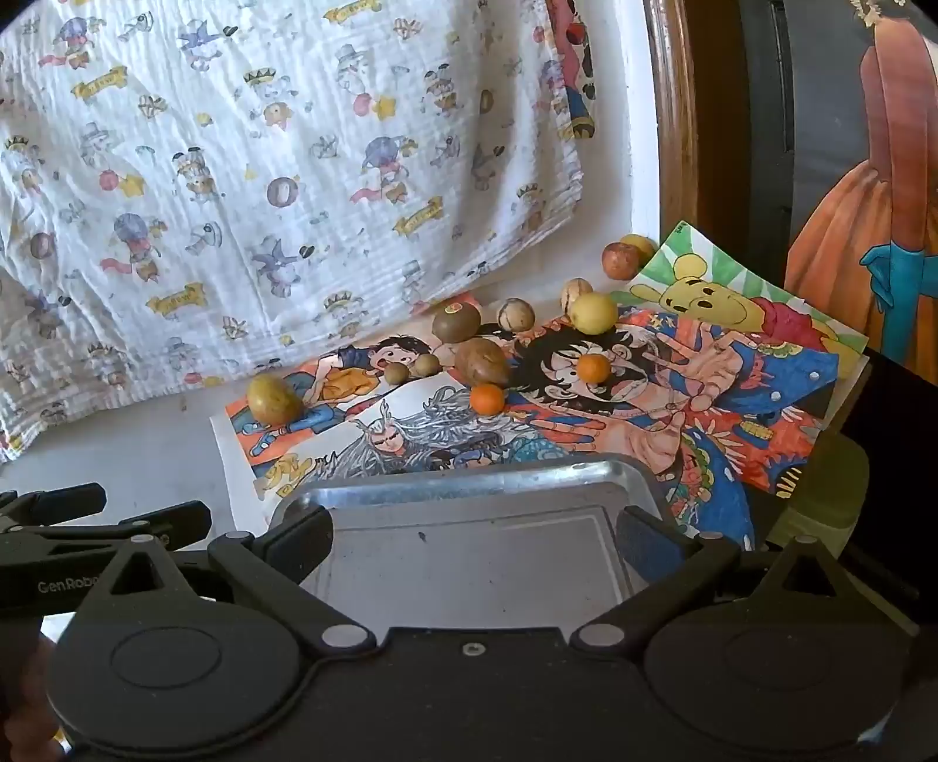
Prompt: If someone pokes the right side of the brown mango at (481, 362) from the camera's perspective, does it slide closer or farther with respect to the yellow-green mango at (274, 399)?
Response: Closer.

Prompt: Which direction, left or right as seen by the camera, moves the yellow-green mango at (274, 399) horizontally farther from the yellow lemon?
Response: Left.

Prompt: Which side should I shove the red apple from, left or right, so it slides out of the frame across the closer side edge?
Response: Left.

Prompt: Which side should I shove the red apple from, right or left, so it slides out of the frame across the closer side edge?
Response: Left.

